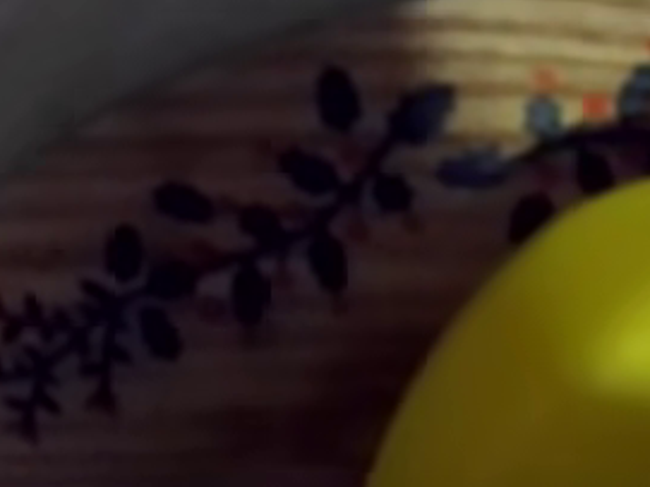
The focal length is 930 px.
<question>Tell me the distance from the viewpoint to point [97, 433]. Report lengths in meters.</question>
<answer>The camera is 0.136m from point [97, 433].</answer>
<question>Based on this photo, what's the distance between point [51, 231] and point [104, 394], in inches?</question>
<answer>It's about 1.0in.</answer>
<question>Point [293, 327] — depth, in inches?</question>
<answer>Its depth is about 5.1in.</answer>
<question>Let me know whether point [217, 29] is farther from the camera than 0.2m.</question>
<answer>Nope</answer>
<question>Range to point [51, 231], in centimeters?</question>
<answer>Close to 12.3cm.</answer>
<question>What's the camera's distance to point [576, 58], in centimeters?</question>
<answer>Around 11.2cm.</answer>
